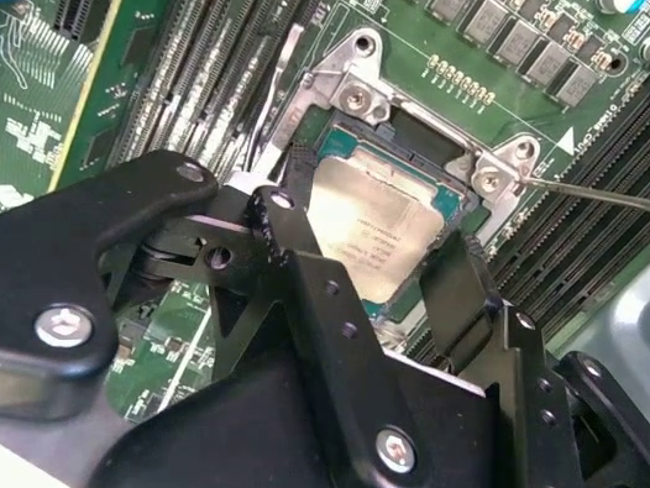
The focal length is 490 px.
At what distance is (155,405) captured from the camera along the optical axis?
20.4cm

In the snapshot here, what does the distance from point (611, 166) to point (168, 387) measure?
17.9 cm

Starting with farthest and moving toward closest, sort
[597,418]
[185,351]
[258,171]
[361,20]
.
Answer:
[185,351] > [258,171] > [361,20] > [597,418]

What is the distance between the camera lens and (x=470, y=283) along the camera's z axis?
5.21 inches

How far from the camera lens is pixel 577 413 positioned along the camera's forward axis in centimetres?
10.6

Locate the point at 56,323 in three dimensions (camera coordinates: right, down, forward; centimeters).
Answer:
(-3.3, 1.0, 6.2)

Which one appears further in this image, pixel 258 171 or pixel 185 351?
pixel 185 351

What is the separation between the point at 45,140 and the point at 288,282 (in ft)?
0.35

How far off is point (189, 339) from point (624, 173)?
0.522ft

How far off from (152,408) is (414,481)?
0.17 meters

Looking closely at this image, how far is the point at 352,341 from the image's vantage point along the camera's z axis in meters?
0.08

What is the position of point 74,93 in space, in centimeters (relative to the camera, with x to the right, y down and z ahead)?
(-7.2, -4.4, 14.3)

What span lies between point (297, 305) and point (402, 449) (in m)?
0.03

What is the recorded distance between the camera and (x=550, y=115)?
0.14m

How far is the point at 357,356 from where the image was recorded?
2.99 inches

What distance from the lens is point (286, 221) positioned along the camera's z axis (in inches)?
4.23

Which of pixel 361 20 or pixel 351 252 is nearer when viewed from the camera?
pixel 361 20

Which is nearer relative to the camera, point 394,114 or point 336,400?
point 336,400

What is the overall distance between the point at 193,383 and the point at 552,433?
14.9cm

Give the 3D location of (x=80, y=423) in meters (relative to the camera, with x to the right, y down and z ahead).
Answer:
(-0.030, 0.022, 0.062)

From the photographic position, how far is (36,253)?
0.229 feet

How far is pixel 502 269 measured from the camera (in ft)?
0.53

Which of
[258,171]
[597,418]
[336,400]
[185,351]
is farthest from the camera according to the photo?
[185,351]
